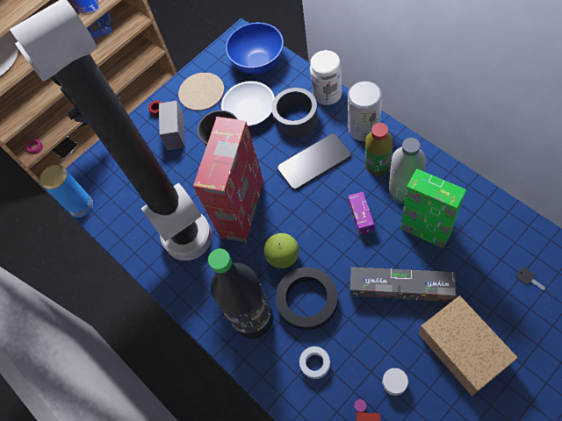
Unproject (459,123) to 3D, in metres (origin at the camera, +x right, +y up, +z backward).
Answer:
(0.450, 0.220, -1.464)

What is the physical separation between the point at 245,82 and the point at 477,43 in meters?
0.499

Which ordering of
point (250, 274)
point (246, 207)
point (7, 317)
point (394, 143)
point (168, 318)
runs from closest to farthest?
point (250, 274)
point (7, 317)
point (246, 207)
point (394, 143)
point (168, 318)

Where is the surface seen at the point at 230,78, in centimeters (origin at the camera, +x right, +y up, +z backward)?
(-11.6, 30.3, -133.5)

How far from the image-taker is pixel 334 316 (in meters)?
1.061

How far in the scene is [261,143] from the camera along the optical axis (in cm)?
124.6

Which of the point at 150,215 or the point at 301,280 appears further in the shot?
the point at 301,280

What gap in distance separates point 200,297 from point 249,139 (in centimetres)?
31.6

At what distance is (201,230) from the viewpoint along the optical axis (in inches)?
44.53

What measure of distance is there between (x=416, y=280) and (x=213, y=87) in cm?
63.5

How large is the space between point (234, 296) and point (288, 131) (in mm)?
466

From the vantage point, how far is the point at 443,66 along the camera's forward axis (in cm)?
134.8

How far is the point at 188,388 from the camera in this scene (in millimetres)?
1670

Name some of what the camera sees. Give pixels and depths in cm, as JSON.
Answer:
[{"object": "box", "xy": [361, 213], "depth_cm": 111.0}, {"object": "can", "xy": [363, 109], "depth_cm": 111.4}, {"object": "cylinder", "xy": [394, 381], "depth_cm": 97.5}]

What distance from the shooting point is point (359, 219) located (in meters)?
1.105

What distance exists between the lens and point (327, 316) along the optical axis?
1.038 meters

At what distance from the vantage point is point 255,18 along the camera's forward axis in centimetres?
227.4

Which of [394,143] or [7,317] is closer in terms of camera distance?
[7,317]
